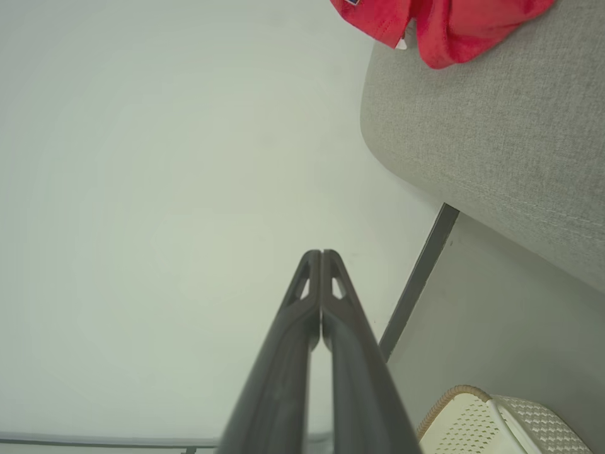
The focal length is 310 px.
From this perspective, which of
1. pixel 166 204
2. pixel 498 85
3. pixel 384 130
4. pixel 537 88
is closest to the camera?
pixel 537 88

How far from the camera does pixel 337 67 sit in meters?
0.54

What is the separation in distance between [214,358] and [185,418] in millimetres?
242

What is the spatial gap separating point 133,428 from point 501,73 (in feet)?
3.59

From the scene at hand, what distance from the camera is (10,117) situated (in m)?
0.52

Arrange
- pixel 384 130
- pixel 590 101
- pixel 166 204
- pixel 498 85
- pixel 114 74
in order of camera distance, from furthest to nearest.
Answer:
pixel 166 204 > pixel 114 74 > pixel 384 130 > pixel 498 85 > pixel 590 101

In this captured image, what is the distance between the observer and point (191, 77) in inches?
20.84

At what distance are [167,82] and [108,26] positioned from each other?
10.4 centimetres

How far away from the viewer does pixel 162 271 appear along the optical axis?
66.3cm

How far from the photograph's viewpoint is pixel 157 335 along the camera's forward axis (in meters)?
0.73

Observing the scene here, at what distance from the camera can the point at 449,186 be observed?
0.28m

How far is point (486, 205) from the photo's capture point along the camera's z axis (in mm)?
231

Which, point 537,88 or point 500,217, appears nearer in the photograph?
point 537,88

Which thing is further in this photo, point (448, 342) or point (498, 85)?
point (448, 342)

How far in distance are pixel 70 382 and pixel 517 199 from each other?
965mm

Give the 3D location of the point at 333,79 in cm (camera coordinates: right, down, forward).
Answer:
(5.7, -25.8, 54.9)

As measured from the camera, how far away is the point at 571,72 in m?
0.15

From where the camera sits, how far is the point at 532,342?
0.46m

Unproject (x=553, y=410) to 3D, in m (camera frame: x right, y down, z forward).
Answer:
(0.387, 0.283, 0.401)

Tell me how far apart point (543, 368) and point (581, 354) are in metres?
0.07

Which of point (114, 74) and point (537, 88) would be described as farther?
point (114, 74)

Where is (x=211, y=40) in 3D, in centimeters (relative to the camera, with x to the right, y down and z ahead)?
(-14.0, -29.2, 51.1)

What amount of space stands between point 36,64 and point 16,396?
746mm
